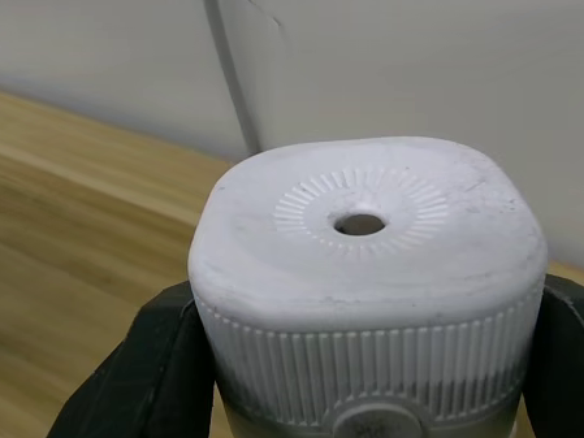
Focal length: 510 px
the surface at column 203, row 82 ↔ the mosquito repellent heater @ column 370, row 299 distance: 0.257 meters
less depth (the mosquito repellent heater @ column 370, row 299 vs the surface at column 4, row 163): the mosquito repellent heater @ column 370, row 299
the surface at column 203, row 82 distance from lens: 0.299 meters
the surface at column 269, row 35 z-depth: 0.248 meters
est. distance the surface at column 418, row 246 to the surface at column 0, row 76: 0.437 meters
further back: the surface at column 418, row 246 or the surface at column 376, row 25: the surface at column 376, row 25
